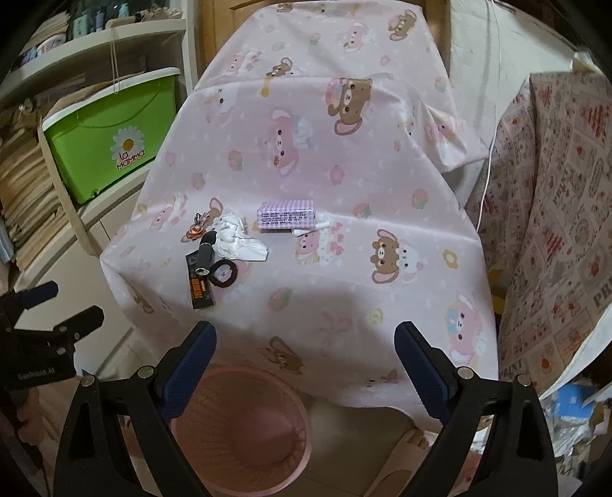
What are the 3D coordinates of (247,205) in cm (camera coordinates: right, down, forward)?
(-9.1, -8.0, 35.0)

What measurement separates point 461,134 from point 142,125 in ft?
2.454

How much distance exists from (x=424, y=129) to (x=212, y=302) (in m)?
0.370

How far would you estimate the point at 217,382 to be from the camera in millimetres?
377

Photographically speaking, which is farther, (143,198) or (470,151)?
(143,198)

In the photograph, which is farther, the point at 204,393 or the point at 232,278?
the point at 204,393

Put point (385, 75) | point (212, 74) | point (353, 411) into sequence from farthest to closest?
point (353, 411), point (212, 74), point (385, 75)

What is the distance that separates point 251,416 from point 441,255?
0.538 metres

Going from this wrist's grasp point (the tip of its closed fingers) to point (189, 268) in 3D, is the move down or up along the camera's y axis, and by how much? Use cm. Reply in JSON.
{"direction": "up", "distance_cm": 2.4}

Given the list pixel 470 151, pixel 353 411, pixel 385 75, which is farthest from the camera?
pixel 353 411

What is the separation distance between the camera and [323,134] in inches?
10.37

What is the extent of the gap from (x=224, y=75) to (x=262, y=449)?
826 mm

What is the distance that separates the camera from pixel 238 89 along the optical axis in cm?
24.2

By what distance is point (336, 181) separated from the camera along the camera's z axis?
30.2 cm

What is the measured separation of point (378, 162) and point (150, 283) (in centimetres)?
32.1

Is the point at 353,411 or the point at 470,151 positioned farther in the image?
the point at 353,411

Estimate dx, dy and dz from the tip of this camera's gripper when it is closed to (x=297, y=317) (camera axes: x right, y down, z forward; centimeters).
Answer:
(-1.0, 2.0, 8.9)

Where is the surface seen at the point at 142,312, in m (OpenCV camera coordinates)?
(-0.287, 0.097, 0.332)

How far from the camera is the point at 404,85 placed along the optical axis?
214 mm

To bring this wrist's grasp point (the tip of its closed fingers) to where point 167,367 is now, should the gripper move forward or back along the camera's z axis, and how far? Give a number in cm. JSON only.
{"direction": "back", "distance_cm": 6.3}

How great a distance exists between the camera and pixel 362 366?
184 mm

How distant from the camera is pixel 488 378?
0.496 ft

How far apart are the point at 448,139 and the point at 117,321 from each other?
92.1cm

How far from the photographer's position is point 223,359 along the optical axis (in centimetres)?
37.1

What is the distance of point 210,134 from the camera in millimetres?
290

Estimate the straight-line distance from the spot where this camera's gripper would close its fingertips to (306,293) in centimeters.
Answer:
11.0

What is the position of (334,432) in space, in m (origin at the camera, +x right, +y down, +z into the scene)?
(0.070, 0.423, 0.450)
